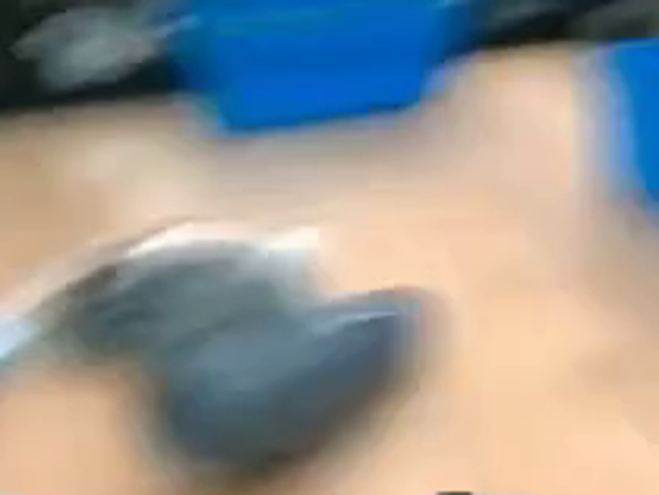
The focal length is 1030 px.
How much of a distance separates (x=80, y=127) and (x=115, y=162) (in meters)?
0.071

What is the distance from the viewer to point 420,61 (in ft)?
1.898

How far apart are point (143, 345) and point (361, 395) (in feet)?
0.305

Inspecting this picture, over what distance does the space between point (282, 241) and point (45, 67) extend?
0.846 ft

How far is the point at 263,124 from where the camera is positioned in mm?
586

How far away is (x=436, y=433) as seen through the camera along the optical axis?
324 millimetres

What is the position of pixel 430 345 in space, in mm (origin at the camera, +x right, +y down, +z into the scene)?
(37, 36, 373)

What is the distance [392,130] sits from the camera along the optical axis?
0.591 metres

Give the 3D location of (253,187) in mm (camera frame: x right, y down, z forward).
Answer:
(-37, -29, 522)

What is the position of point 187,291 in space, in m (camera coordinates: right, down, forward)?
(-0.051, 0.017, 0.377)

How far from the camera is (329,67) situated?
1.866 ft

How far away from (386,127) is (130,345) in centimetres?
26.6

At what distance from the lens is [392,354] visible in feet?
1.052

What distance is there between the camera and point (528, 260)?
1.416 ft

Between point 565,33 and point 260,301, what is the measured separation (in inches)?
17.81

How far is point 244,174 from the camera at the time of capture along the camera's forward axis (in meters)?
0.541

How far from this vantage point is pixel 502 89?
0.648 metres

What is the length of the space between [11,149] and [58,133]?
31 millimetres
